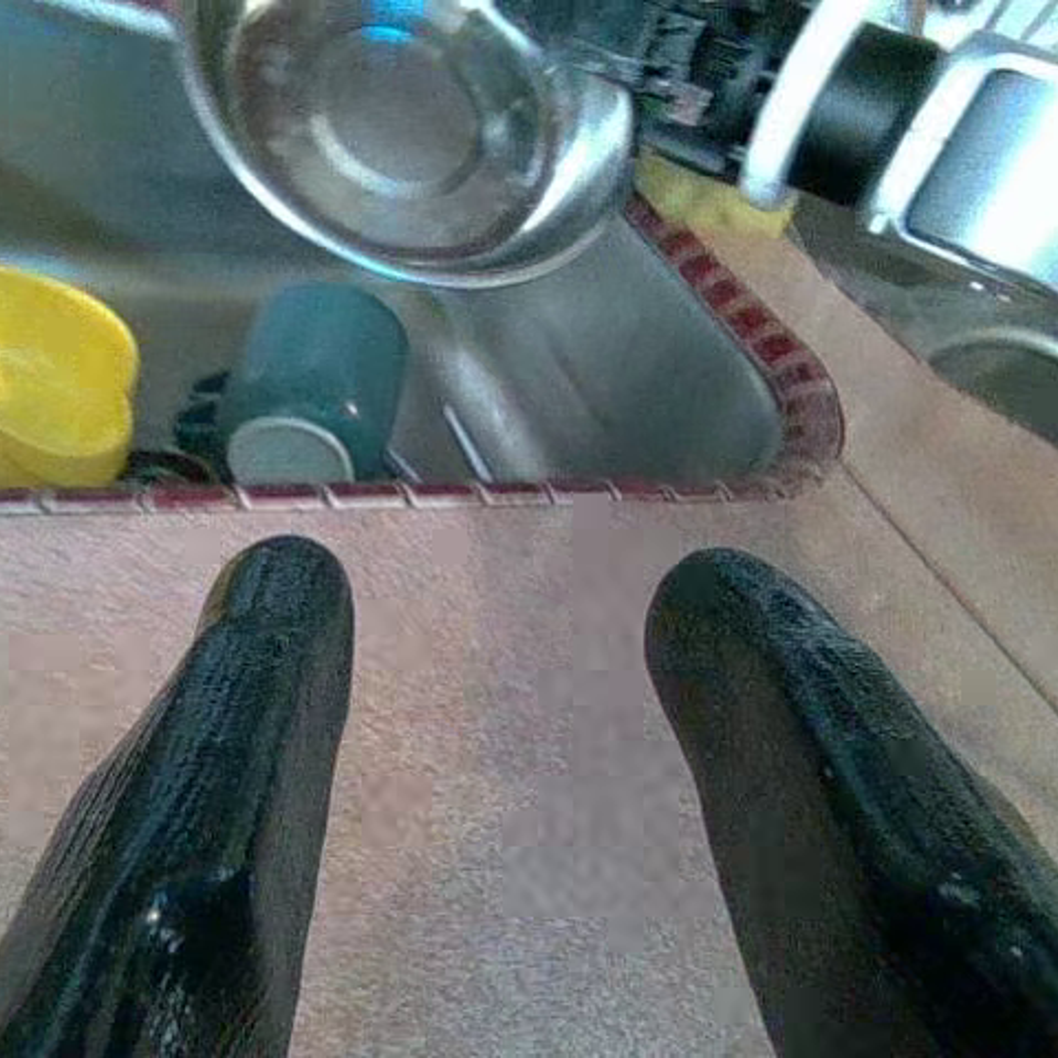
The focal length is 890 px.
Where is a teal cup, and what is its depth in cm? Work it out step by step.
Location: (305, 391)
Endpoints: (225, 383), (402, 383)
Size in pixels = 402 - 225 = 177 px
Real size ≈ 8.2 cm
Depth = focal length · real size / size in pixels = 890 · 8.2 / 177 = 41.2 cm
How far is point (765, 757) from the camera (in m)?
0.077
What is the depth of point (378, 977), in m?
0.131
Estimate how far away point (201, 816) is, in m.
0.062
